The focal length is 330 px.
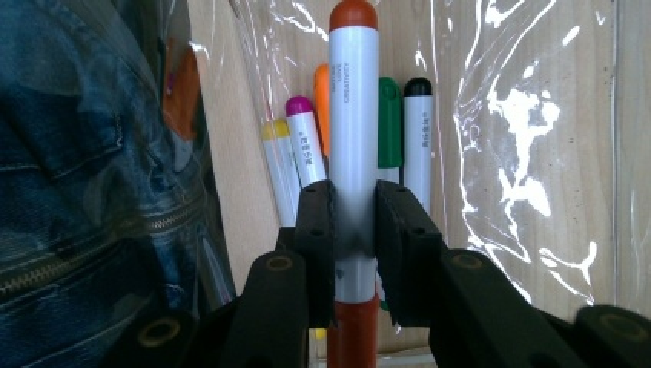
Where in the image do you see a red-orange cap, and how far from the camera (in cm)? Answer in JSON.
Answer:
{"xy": [353, 330], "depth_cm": 10.1}

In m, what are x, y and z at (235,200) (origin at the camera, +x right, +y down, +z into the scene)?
(-0.054, 0.010, 0.203)

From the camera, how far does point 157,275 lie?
229 mm

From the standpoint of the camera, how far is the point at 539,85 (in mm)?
180

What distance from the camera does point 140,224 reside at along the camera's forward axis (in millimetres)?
223

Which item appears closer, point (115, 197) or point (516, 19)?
point (516, 19)

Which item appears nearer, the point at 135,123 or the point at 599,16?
the point at 599,16

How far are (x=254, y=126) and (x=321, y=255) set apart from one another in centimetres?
13.5

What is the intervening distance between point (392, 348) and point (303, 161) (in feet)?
0.456

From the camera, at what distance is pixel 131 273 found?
0.217 metres

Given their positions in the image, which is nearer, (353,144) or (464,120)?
(353,144)

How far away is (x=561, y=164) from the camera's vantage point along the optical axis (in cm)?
18.9

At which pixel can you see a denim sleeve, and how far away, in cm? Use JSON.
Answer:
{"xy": [83, 154], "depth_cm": 20.5}

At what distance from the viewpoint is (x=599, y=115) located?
18.2cm

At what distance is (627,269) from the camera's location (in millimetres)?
201

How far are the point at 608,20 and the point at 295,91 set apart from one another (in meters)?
0.167

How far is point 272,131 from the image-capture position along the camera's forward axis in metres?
0.183

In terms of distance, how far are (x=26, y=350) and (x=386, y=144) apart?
8.23 inches

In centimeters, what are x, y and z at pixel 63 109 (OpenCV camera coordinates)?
(-15.9, -4.5, 20.2)
